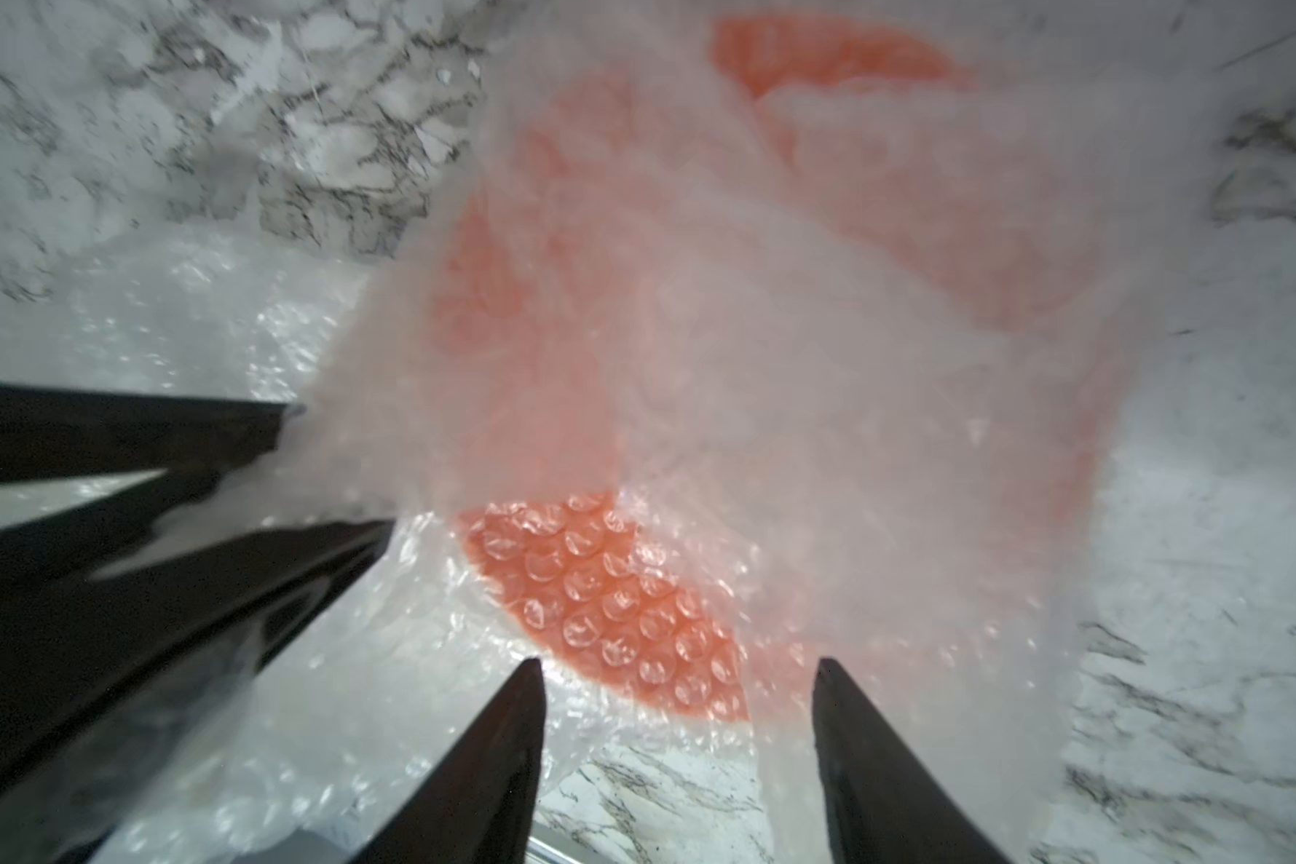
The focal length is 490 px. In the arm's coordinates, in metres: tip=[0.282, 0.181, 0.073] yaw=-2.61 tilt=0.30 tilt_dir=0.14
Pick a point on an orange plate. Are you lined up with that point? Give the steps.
Orange plate: at (604, 604)
Spot straight below the gripper: (745, 504)
Error right in the picture ≈ -0.041 m
Error up in the picture ≈ -0.029 m
Picture right, in the arm's axes = (cos(yaw), sin(yaw)) = (cos(-2.61), sin(-2.61)) = (-0.862, -0.507)
Picture up, in the arm's axes = (-sin(yaw), cos(yaw)) = (0.507, -0.862)
Move = error right × picture right + error up × picture up = -0.041 × (-0.862, -0.507) + (-0.029) × (0.507, -0.862) = (0.021, 0.046) m
Goal = tip + move = (0.282, 0.181) + (0.021, 0.046) = (0.303, 0.227) m
Length of the move = √(0.021² + 0.046²) = 0.051 m
Lined up (within 0.02 m)? 0.051 ≥ 0.02, so no
